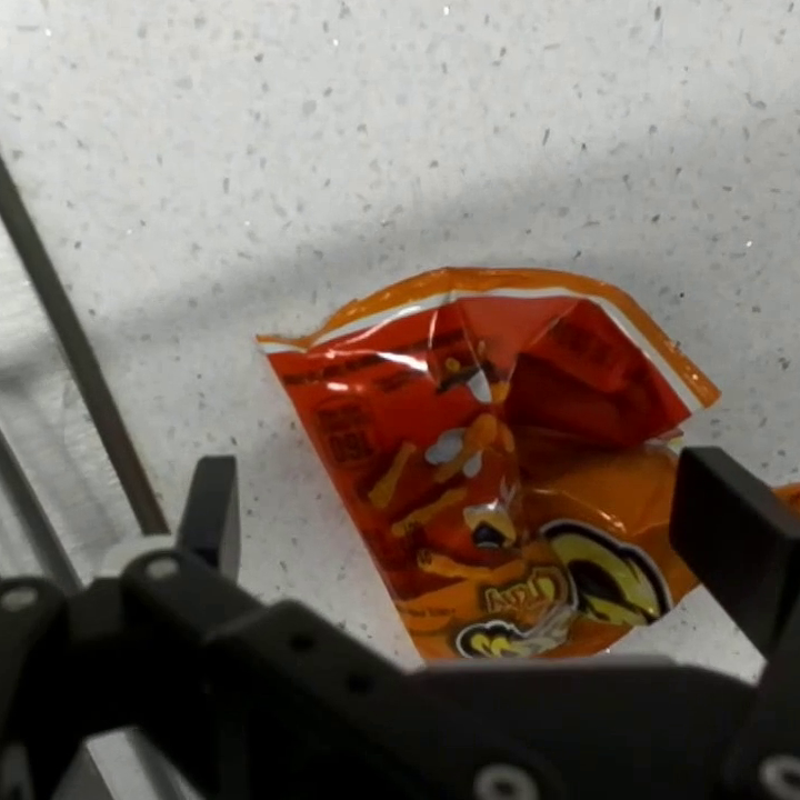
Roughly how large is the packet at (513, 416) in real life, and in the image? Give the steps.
Physical size ≈ 9.6 cm
Edges: (438, 270), (625, 631)
Size in the image = √((625 − 438)² + (631 − 270)²) = 407 px
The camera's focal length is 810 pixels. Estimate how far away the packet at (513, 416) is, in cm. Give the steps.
Depth = focal length × physical size / size in the image = 810 × 9.6 / 407 = 19.1 cm
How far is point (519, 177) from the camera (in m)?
0.21
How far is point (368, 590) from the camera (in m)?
0.24
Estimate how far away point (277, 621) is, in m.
0.09
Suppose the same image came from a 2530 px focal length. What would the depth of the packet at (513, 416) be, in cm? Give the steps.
Depth = focal length × physical size / size in the image = 2530 × 9.6 / 407 = 59.7 cm
